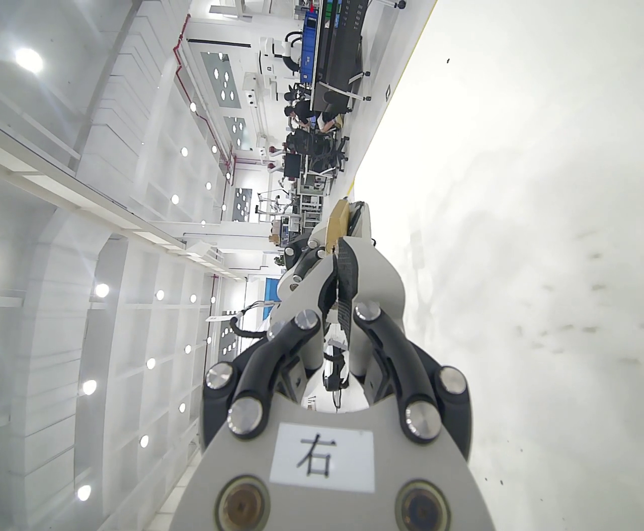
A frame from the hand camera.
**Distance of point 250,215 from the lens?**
5.75 meters or so.

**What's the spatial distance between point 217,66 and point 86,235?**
Around 3.97 meters.

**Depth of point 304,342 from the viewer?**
It's 0.08 meters away.

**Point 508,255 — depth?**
Maybe 0.18 meters.

